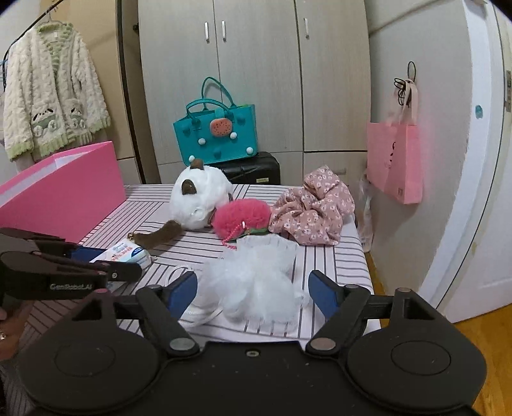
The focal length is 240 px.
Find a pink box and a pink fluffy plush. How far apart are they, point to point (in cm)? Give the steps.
Pink box: at (68, 192), depth ≈ 25.2 cm
Pink fluffy plush: at (251, 211), depth ≈ 25.6 cm
Gap across the image ≈ 25.1 cm
Depth gap = 25.6 - 25.2 = 0.4 cm
Total distance = sqrt(gap across the image^2 + depth gap^2) = sqrt(25.1^2 + 0.4^2) = 25.1 cm
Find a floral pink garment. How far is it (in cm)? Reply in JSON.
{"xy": [312, 212], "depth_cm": 24.8}
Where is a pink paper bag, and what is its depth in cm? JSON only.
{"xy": [395, 171], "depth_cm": 70.1}
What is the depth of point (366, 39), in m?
0.763
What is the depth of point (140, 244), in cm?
23.2
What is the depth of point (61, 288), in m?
0.113
